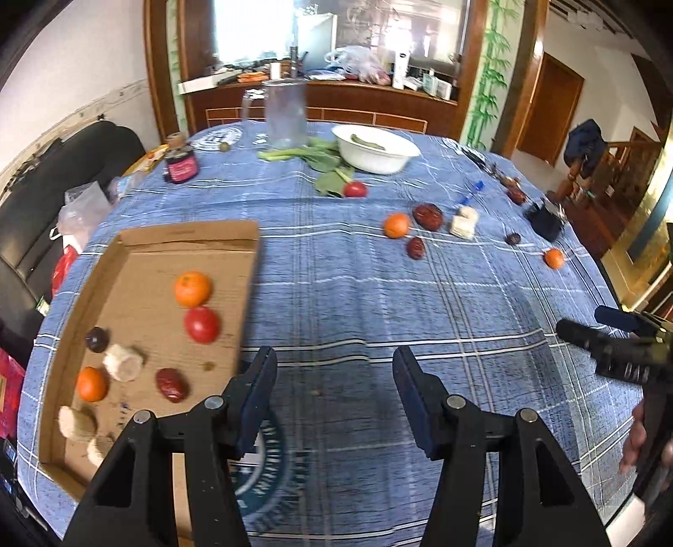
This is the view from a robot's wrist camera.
Q1. The tomato at column 202, row 324 closer than the large red date at column 428, row 216?
A1. Yes.

Q2. Camera-to-cardboard tray at column 189, row 234 range? Roughly is fine.
A2. Around 10 inches.

Q3. Tell me how far into the scene the green leaves at column 326, row 162 sits, measured from the camera. Roughly is fine.
A3. The camera is 16 inches from the green leaves at column 326, row 162.

Q4. Can you tell me which is farther away, the orange mandarin at column 396, row 225 or the white bowl at column 377, row 150?
A4. The white bowl is further away.

Q5. How far away does the point at column 470, row 244 sit from the point where this was shot? Roughly is fine.
A5. Estimated at 12 inches.

